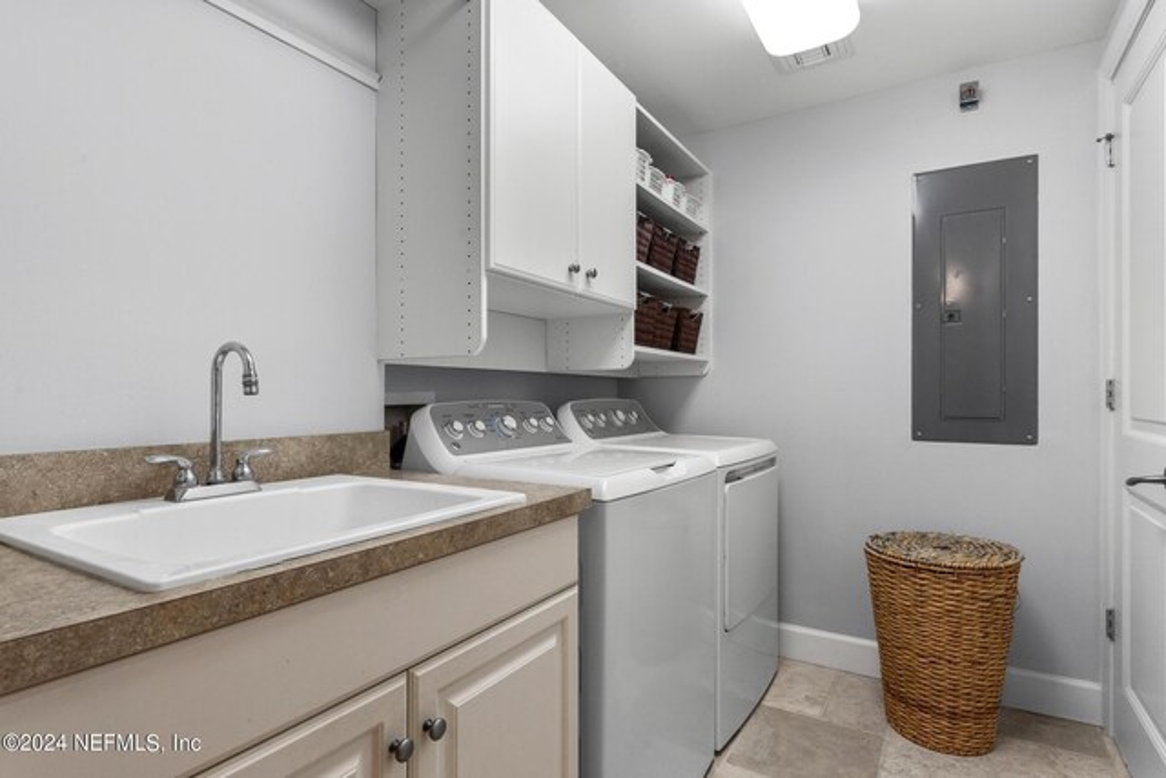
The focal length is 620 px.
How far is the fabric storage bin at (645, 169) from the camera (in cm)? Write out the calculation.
Opposite edges: (644, 149), (644, 184)
Real span ≈ 12.8 cm
Span in the image = 184 − 149 = 35 px
Distance from the camera = focal length × real span ÷ span in the image = 620 × 12.8 ÷ 35 = 226.7 cm
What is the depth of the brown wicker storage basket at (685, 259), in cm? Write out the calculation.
Opposite edges: (690, 242), (683, 281)
Real span ≈ 16.9 cm
Span in the image = √((690 − 683)² + (281 − 242)²) = 40 px
Distance from the camera = focal length × real span ÷ span in the image = 620 × 16.9 ÷ 40 = 261.9 cm
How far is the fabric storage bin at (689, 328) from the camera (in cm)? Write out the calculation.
Opposite edges: (690, 309), (686, 354)
Real span ≈ 18.9 cm
Span in the image = √((690 − 686)² + (354 − 309)²) = 45 px
Distance from the camera = focal length × real span ÷ span in the image = 620 × 18.9 ÷ 45 = 260.4 cm
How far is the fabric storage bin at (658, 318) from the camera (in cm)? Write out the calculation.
Opposite edges: (653, 296), (653, 348)
Real span ≈ 20.2 cm
Span in the image = 348 − 296 = 52 px
Distance from the camera = focal length × real span ÷ span in the image = 620 × 20.2 ÷ 52 = 240.8 cm
